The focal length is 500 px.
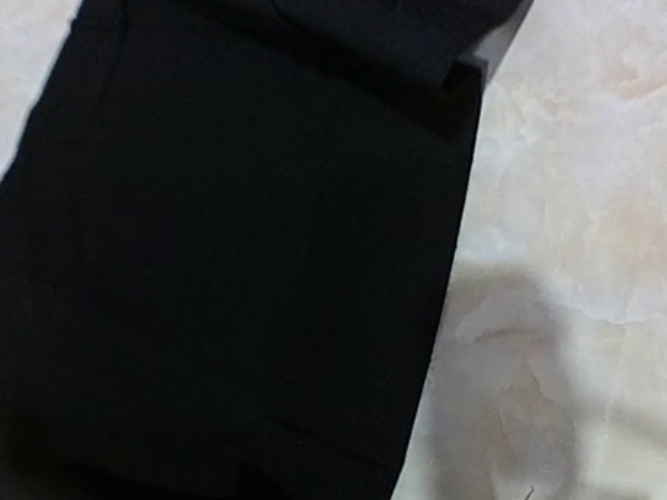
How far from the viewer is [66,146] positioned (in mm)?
167

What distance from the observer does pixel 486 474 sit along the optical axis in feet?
0.421

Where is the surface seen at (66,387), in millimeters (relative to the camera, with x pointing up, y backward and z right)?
(-48, -154, -95)

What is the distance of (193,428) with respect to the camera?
14.4cm

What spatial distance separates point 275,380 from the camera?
0.141m

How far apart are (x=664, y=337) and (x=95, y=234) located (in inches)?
7.35

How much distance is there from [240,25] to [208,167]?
2.03 inches

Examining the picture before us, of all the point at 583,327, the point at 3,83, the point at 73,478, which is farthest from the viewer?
the point at 3,83

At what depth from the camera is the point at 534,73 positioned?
0.139 meters

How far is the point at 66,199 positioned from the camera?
0.163 meters

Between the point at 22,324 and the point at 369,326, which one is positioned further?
the point at 22,324

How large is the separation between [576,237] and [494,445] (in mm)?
64

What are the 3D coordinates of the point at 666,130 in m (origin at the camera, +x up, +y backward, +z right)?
(0.039, -0.129, 0.104)

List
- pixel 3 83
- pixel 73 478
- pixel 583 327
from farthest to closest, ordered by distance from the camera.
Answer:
pixel 3 83, pixel 73 478, pixel 583 327

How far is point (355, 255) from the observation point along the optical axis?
14.1 centimetres

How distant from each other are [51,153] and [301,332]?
12.0cm

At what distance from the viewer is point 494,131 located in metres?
0.140

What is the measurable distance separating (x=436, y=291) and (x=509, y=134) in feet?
0.169

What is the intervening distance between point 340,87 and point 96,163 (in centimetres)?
9.0

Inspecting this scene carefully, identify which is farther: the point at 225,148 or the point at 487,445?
the point at 225,148

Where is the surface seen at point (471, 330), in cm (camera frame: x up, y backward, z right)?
(-2.2, -13.4, 3.9)

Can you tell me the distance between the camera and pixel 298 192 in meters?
0.146
